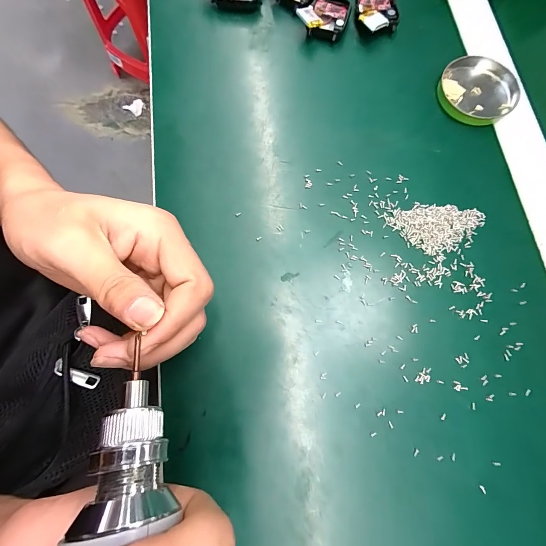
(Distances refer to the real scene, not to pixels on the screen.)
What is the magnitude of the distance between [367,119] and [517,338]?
21.2 cm

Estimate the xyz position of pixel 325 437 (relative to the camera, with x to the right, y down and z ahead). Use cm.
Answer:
(3.5, 11.0, 19.3)

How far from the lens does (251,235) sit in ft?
0.75

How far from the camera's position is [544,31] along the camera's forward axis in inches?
38.72

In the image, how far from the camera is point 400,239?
8.93 inches

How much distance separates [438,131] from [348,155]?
0.276ft

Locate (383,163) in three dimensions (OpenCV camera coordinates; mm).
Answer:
(92, -91, 241)

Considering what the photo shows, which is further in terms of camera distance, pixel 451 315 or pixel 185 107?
pixel 185 107

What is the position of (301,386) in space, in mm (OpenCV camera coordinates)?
(20, 80, 202)

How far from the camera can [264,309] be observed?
214 millimetres

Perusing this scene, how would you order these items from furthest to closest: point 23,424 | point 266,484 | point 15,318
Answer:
point 15,318
point 23,424
point 266,484

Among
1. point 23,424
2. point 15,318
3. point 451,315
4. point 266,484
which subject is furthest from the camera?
point 15,318

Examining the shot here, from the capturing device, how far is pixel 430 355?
0.676 ft

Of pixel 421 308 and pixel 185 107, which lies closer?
pixel 421 308

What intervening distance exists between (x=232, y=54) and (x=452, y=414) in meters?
0.35

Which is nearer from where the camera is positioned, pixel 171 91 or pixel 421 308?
pixel 421 308

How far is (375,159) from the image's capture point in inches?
9.57

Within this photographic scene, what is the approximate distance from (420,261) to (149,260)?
19.1cm

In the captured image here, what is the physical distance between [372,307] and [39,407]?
0.28 meters

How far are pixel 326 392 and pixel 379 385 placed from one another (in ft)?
0.12

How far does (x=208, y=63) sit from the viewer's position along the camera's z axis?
27.0 cm

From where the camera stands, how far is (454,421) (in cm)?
19.5

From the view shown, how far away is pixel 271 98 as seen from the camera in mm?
257
